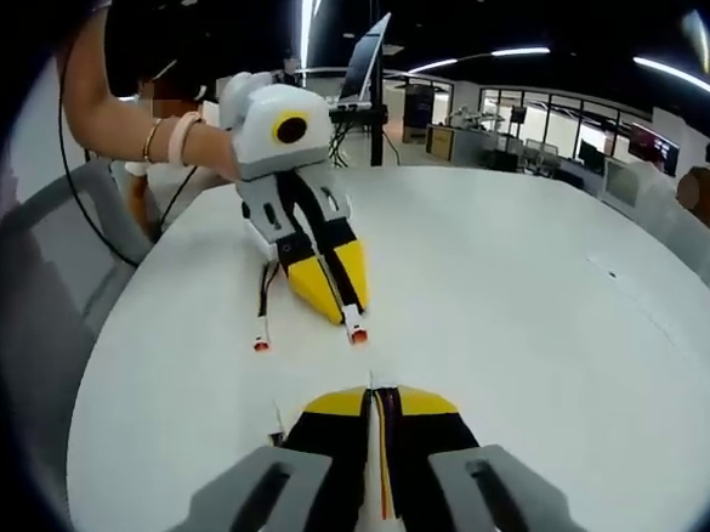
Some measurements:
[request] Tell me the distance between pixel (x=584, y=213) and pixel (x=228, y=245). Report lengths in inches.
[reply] 29.2in
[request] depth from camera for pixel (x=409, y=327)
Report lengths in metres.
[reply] 0.172m
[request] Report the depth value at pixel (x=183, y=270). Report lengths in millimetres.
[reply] 240mm
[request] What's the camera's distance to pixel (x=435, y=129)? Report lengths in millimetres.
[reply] 4388mm
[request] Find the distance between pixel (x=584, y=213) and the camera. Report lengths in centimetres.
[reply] 43.5cm
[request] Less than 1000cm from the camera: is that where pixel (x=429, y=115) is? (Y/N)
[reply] Y
